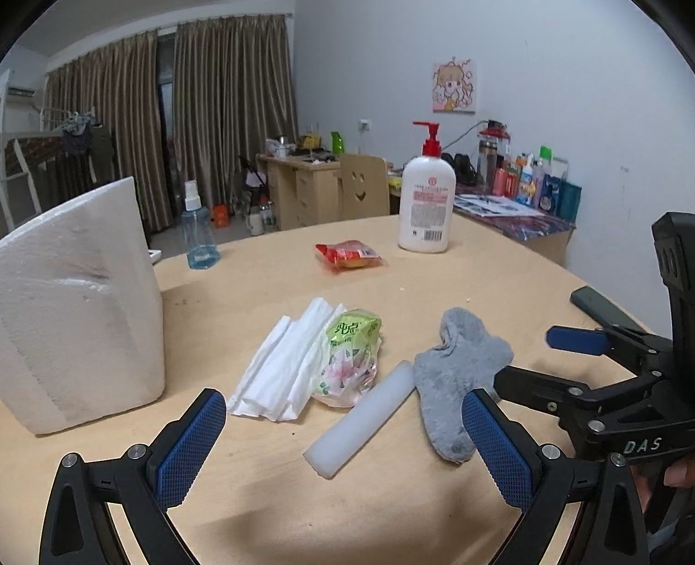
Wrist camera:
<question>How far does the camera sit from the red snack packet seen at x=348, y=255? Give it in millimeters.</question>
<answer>354</answer>
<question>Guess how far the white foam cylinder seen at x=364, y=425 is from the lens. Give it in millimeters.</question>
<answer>162</answer>
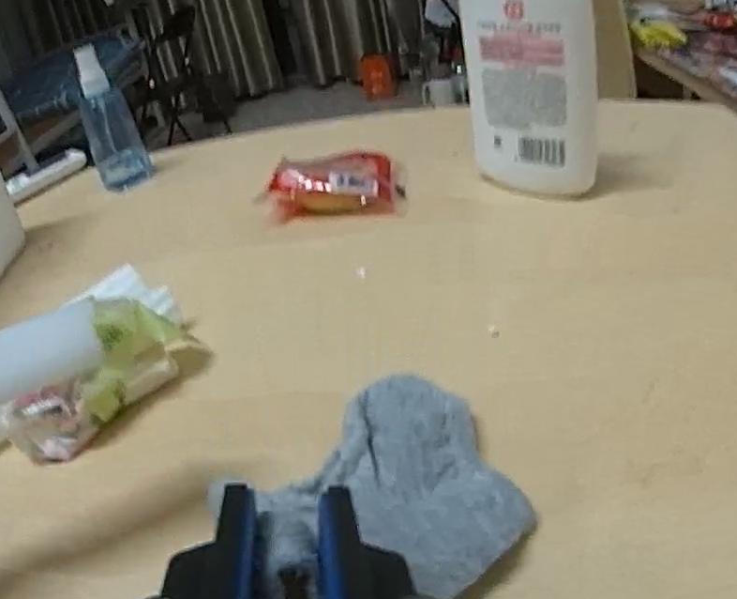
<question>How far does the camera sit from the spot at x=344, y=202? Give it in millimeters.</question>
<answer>336</answer>
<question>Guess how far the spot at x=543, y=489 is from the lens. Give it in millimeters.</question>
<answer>173</answer>
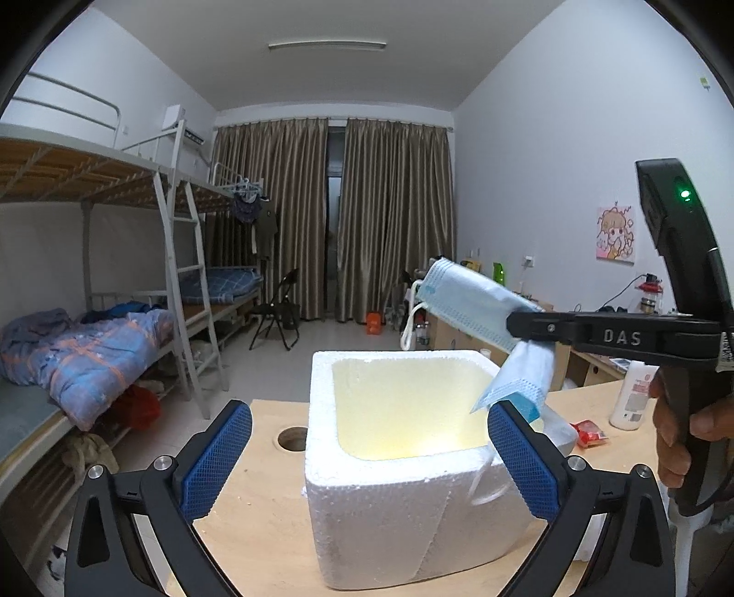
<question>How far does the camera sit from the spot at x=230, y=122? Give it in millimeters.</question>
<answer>2888</answer>
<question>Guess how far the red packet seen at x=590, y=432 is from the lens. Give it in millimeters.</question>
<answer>320</answer>
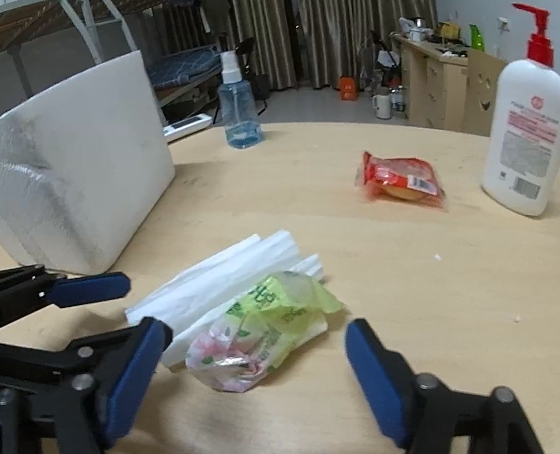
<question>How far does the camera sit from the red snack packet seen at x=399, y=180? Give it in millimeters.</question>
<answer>244</answer>
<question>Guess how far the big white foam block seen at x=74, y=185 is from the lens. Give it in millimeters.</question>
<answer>181</answer>
